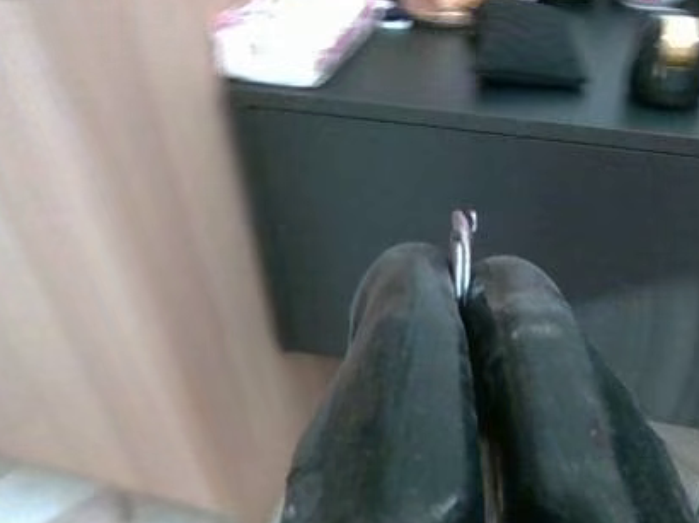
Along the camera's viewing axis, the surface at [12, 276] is 68.0 cm out.
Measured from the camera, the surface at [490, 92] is 62.2 cm away.
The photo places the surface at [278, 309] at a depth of 83.4 cm.
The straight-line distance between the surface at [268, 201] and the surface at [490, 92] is 25.6 cm.
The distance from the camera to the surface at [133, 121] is 57.8 cm.
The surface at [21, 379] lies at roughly 80.4 cm from the camera.
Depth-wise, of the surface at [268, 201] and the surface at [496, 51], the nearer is the surface at [496, 51].
